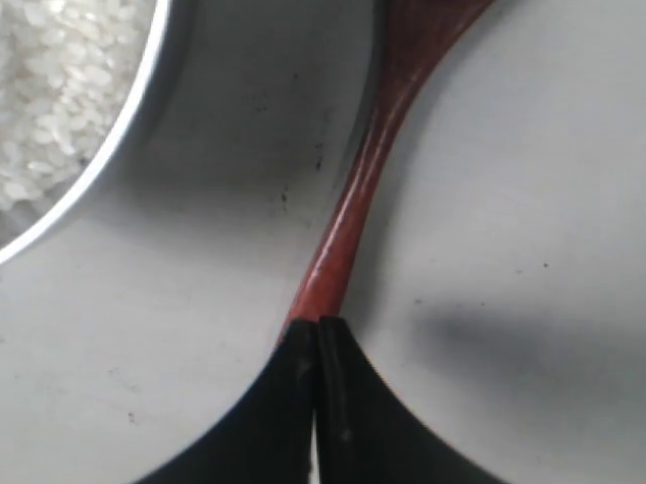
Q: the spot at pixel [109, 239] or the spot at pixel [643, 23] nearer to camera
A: the spot at pixel [643, 23]
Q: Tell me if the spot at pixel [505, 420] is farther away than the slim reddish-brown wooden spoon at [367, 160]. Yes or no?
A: yes
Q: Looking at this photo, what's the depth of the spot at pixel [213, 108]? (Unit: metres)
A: 0.139 metres
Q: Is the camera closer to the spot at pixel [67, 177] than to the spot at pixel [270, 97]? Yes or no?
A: yes
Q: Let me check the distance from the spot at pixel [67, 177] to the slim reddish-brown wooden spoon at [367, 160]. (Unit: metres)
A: 0.073 metres
